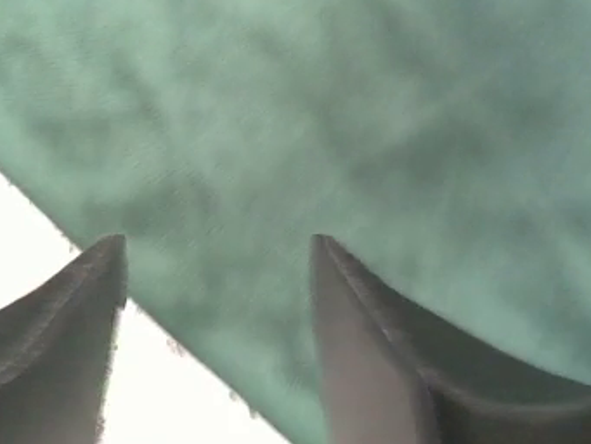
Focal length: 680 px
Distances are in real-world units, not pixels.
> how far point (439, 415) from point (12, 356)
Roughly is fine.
Measured point to point, point (439, 415) and point (12, 356) are 5 cm apart.
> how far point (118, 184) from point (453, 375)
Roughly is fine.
Measured point to point, point (118, 184) and point (453, 375) are 20 cm apart.
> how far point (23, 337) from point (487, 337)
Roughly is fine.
Measured point to point, point (23, 337) and point (487, 337) are 18 cm apart.
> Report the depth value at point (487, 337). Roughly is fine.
The distance from the camera to point (487, 337) is 23 cm.
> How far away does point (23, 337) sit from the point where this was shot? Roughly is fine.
The estimated depth of point (23, 337) from the camera is 9 cm.
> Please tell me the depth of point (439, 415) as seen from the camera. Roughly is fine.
The distance between the camera and point (439, 415) comes out to 7 cm.
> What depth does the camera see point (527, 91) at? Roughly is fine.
The depth of point (527, 91) is 20 cm.
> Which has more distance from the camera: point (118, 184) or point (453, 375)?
Of point (453, 375) and point (118, 184), the more distant from the viewpoint is point (118, 184).
